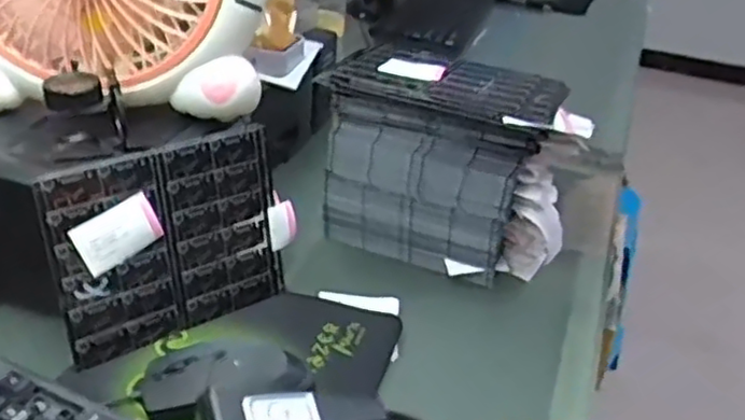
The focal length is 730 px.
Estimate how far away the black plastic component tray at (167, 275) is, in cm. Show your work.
Edges: (46, 255), (270, 195)
Actual size ≈ 17.3 cm
Size in pixels = sqrt((270 - 46)^2 + (255 - 195)^2) = 232 px
Depth = focal length * actual size / size in pixels = 730 * 17.3 / 232 = 54.4 cm
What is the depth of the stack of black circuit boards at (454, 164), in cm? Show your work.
Edges: (330, 133), (593, 133)
Actual size ≈ 24.6 cm
Size in pixels = 593 - 330 = 263 px
Depth = focal length * actual size / size in pixels = 730 * 24.6 / 263 = 68.3 cm
